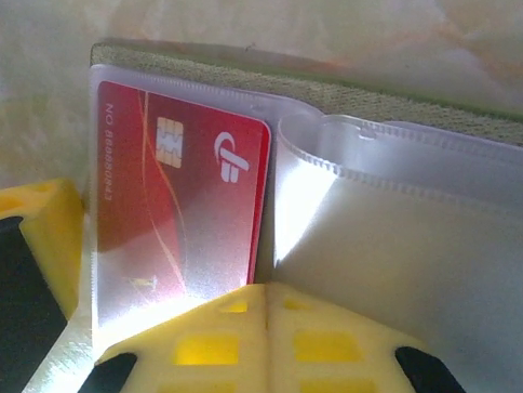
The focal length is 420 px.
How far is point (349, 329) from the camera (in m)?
0.071
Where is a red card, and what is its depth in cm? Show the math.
Position in the image: (182, 170)
Opposite edges: (184, 101), (184, 295)
Size in the image = 295 - 101 = 194 px
Actual size: about 5.3 cm
Distance from the camera = focal length * actual size / size in the image = 420 * 5.3 / 194 = 11.5 cm
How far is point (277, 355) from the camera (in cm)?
6.3
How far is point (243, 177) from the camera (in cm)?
9.7
